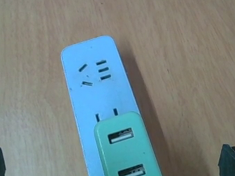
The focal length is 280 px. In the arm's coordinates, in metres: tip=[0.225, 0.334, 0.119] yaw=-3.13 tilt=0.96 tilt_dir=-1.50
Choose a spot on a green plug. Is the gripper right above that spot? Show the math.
Green plug: at (127, 167)
Going straight down, the gripper lands at: (117, 175)
Gap right in the picture ≈ 0.005 m
Gap up in the picture ≈ 0.004 m
Picture right, in the arm's axes = (cos(yaw), sin(yaw)) = (cos(-3.13), sin(-3.13)) = (-1.000, -0.012)
Picture up, in the arm's axes = (-sin(yaw), cos(yaw)) = (0.012, -1.000)
Move = gap right × picture right + gap up × picture up = 0.005 × (-1.000, -0.012) + 0.004 × (0.012, -1.000) = (-0.005, -0.004) m
New position = tip + move = (0.225, 0.334) + (-0.005, -0.004) = (0.220, 0.330) m
Length of the move = √((-0.005)² + (-0.004)²) = 0.006 m
Lined up (within 0.02 m)? 0.006 < 0.02, so yes
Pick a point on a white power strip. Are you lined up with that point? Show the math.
White power strip: at (90, 77)
Going straight down, the gripper lands at: (117, 175)
Gap right in the picture ≈ -0.021 m
Gap up in the picture ≈ 0.073 m
Picture right, in the arm's axes = (cos(yaw), sin(yaw)) = (cos(-3.13), sin(-3.13)) = (-1.000, -0.012)
Picture up, in the arm's axes = (-sin(yaw), cos(yaw)) = (0.012, -1.000)
Move = gap right × picture right + gap up × picture up = -0.021 × (-1.000, -0.012) + 0.073 × (0.012, -1.000) = (0.022, -0.073) m
New position = tip + move = (0.225, 0.334) + (0.022, -0.073) = (0.247, 0.261) m
Length of the move = √(0.022² + (-0.073)²) = 0.076 m
Lined up (within 0.02 m)? 0.076 ≥ 0.02, so no
